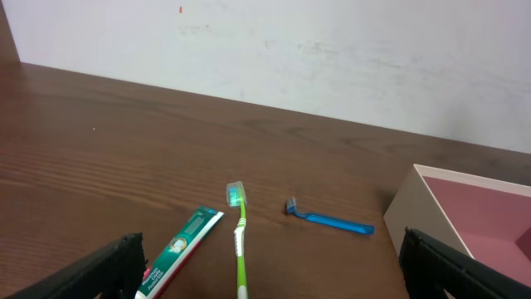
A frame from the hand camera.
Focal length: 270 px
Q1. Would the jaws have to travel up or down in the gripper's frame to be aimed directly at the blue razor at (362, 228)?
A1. Down.

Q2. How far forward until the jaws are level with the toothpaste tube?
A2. 9.9 centimetres.

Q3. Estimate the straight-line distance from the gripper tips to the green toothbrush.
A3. 24.1 centimetres.

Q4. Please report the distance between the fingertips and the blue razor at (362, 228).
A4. 26.9 centimetres.

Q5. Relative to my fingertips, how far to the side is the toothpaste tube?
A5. 8.7 centimetres left.

